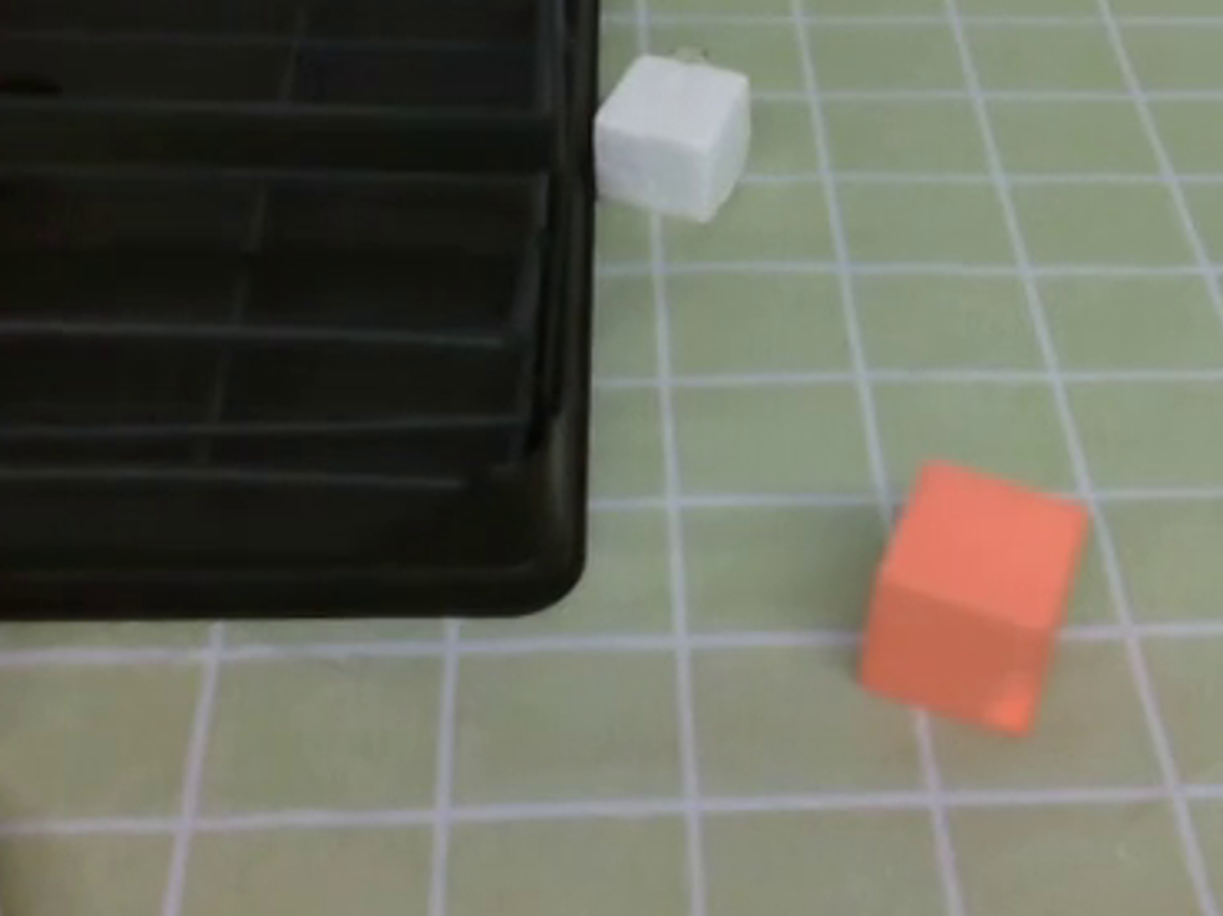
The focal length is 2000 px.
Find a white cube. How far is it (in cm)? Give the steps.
Location: (672, 127)
Edge pixels: (595, 124), (745, 149)
Size in the image = √((745 − 595)² + (149 − 124)²) = 152 px
Real size ≈ 4.4 cm
Distance = focal length × real size ÷ size in the image = 2000 × 4.4 ÷ 152 = 57.9 cm
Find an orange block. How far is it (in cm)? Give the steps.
Location: (973, 583)
Edge pixels: (937, 708), (1004, 483)
Size in the image = √((1004 − 937)² + (708 − 483)²) = 235 px
Real size ≈ 5.0 cm
Distance = focal length × real size ÷ size in the image = 2000 × 5.0 ÷ 235 = 42.6 cm
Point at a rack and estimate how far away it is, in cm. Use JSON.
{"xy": [143, 249], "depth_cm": 50.6}
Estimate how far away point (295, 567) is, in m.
0.430
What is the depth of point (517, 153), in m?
0.394
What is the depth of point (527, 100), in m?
0.567
